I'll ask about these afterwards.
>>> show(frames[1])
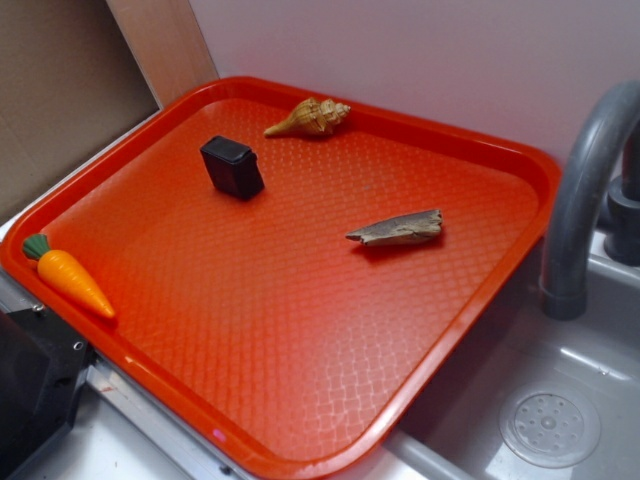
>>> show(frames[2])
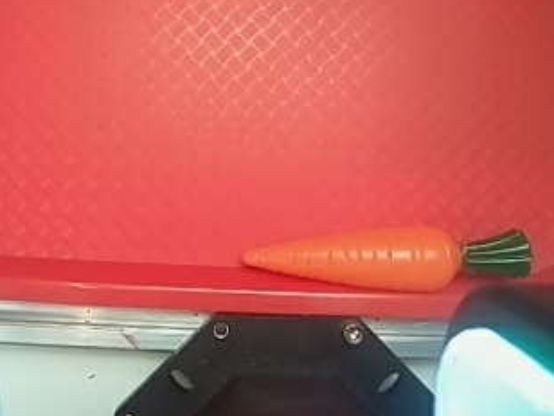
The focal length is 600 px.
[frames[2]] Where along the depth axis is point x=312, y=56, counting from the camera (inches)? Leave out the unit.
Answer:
11.6
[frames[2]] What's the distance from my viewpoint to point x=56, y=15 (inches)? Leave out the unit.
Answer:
11.0
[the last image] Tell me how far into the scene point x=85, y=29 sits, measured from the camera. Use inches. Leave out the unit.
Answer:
11.1
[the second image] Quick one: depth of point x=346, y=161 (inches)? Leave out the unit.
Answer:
11.8
